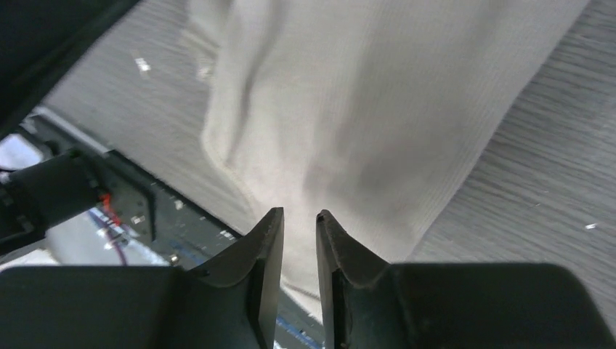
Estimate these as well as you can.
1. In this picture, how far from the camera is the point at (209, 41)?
0.183 m
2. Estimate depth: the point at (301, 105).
0.168 m
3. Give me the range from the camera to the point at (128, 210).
0.325 m
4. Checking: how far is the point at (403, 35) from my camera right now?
0.128 m
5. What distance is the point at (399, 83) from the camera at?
0.136 m
